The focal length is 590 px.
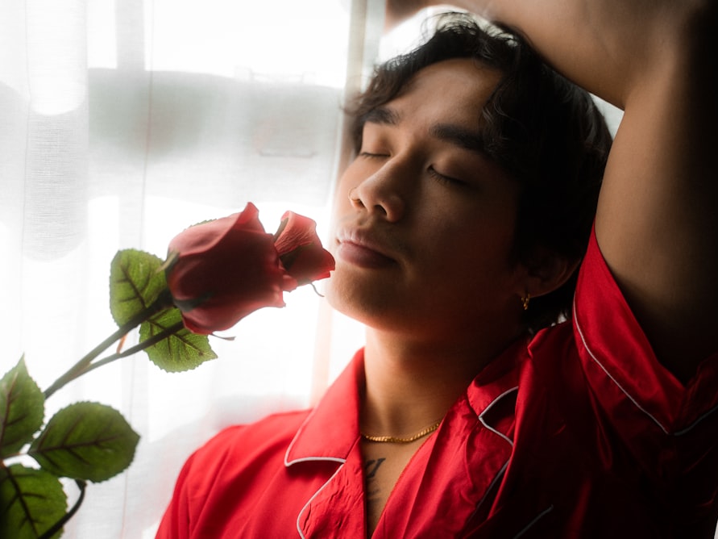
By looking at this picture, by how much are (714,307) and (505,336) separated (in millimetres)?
340

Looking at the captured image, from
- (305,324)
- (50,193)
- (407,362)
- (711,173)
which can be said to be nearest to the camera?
(711,173)

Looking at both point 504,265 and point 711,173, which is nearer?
point 711,173

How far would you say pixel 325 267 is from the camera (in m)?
0.43

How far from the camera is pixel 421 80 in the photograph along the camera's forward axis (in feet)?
2.96

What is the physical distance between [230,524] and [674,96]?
31.1 inches

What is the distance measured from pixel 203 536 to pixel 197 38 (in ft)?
2.37

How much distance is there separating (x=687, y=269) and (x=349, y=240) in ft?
1.30

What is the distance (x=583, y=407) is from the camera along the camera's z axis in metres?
0.70

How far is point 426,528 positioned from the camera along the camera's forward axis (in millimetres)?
685

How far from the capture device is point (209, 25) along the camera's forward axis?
0.87 metres

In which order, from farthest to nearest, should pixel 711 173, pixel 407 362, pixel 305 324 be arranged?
pixel 305 324 > pixel 407 362 > pixel 711 173

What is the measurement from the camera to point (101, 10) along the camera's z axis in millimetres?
785

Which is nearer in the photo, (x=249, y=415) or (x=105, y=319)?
(x=105, y=319)

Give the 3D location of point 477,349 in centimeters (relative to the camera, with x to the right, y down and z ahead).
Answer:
(18, 12, 89)

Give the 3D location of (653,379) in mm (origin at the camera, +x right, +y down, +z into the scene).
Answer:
(320, 120, 638)

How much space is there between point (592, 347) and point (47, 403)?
0.70m

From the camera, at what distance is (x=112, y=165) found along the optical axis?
33.0 inches

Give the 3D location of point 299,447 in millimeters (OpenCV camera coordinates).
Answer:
(-88, 263, 883)

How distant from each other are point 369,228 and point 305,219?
13.0 inches

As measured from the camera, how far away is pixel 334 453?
2.78 ft

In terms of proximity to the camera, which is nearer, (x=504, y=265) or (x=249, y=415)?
(x=504, y=265)

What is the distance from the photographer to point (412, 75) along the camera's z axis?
36.9 inches
